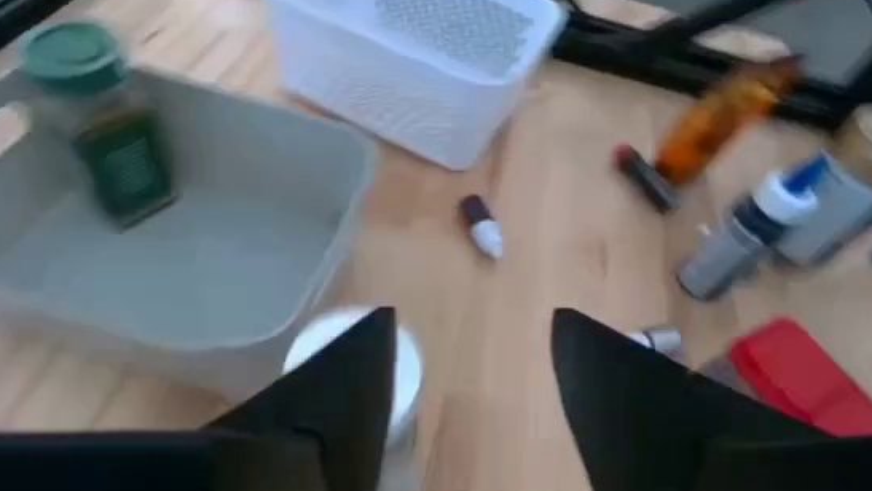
* **the green-capped spice jar width across:** 42 mm
* **length of the green-capped spice jar:** 110 mm
* **closer: the white perforated basket or the white cap at pixel column 785, row 206:** The white cap
